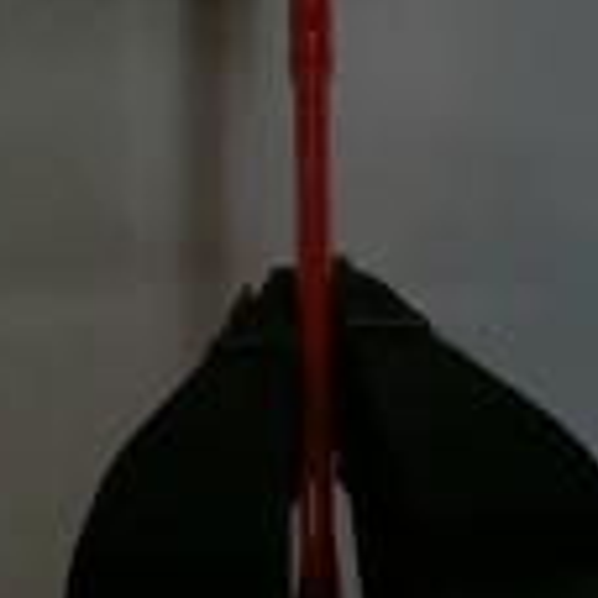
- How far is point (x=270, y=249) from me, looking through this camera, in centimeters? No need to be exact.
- 20 centimeters
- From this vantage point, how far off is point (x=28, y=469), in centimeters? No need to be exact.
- 21 centimeters
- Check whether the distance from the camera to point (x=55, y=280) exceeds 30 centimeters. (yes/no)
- No
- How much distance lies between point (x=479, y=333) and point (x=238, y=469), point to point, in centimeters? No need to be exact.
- 13 centimeters
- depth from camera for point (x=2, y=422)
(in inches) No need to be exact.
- 8 inches
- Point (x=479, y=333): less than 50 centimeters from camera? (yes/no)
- Yes
